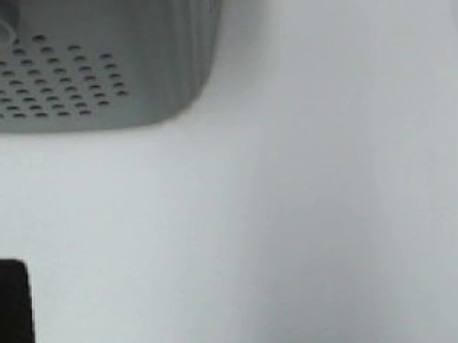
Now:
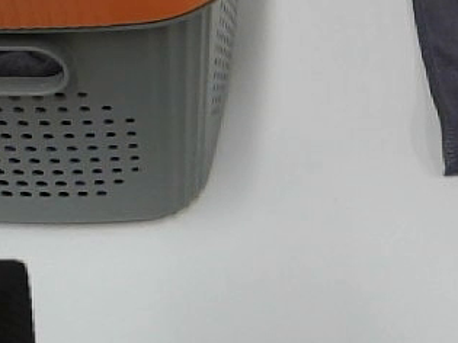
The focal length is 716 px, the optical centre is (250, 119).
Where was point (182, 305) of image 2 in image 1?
[186, 228]
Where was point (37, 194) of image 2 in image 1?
[10, 115]
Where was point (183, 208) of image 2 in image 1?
[184, 109]
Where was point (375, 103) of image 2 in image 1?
out of view
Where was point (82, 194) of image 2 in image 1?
[62, 114]
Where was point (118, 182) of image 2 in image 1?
[103, 103]
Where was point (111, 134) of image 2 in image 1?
[85, 68]
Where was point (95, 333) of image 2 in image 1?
[93, 263]
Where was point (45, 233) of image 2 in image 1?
[29, 143]
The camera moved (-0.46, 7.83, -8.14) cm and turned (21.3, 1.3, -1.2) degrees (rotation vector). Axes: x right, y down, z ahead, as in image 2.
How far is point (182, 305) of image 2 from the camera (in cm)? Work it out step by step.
Match in image 1: (186, 228)
Lens distortion: small
With the camera's turn undone = (186, 228) rotated by (-21.3, -1.3, 1.2) degrees = (154, 530)
Disparity in y = 530 - 305 = 225 px
Pixels from centre = 530 - 119 = 411 px
Depth = (focal length * move down - pixels from centre * move ahead) / disparity = (716 * 7.83 - 411 * (-8.14)) / 225 = (5606.28 - (-3345.54)) / 225 = 8951.82 / 225 = 39.8 cm
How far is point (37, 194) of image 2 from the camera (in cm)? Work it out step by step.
Match in image 1: (10, 115)
Lens distortion: small
With the camera's turn undone = (10, 115) rotated by (-21.3, -1.3, 1.2) degrees = (-29, 389)
Disparity in y = 389 - 194 = 195 px
Pixels from centre = 389 - 119 = 270 px
Depth = (focal length * move down - pixels from centre * move ahead) / disparity = (716 * 7.83 - 270 * (-8.14)) / 195 = (5606.28 - (-2197.8)) / 195 = 7804.08 / 195 = 40.0 cm
